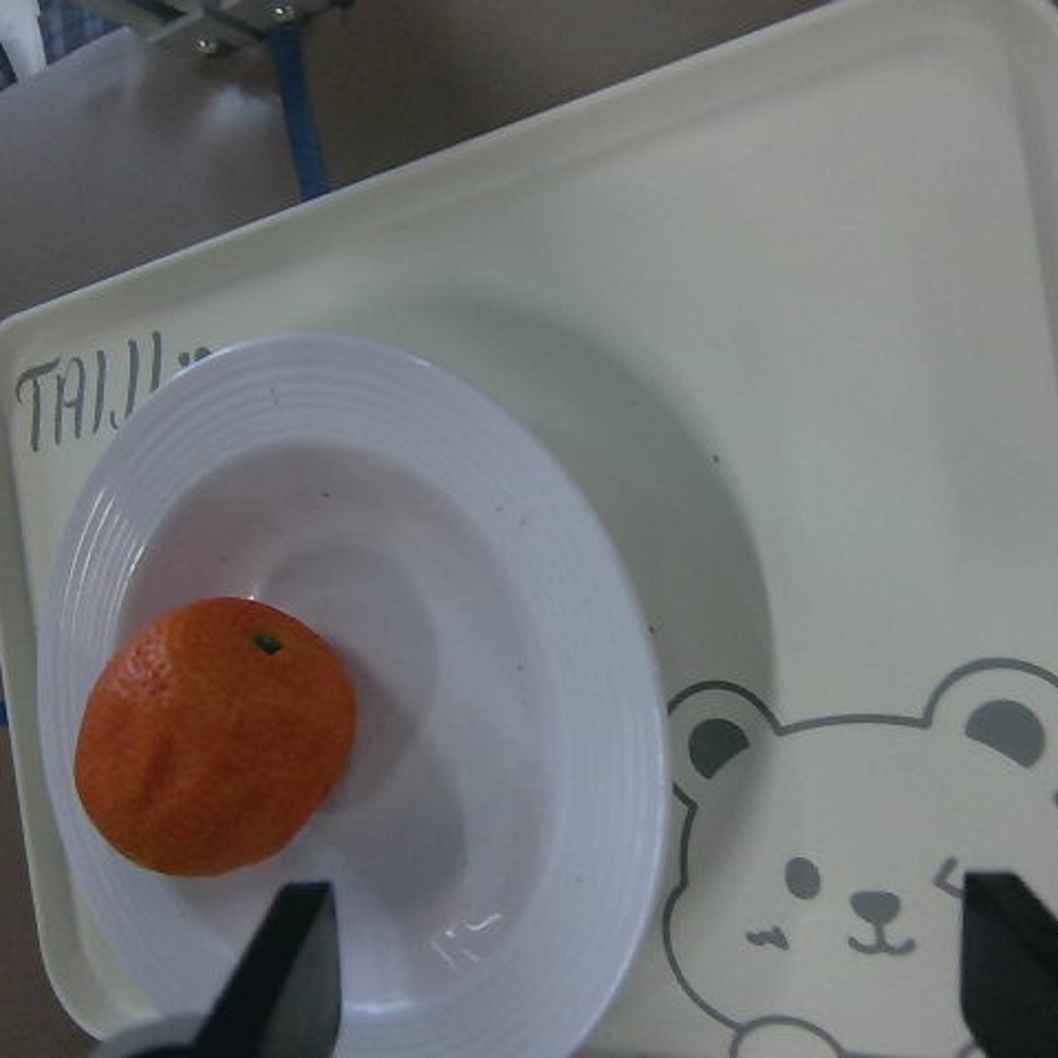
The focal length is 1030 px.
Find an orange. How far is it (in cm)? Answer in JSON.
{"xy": [217, 732], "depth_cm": 26.7}
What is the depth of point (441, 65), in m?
0.292
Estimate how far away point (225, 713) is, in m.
0.269
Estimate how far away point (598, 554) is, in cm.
24.7
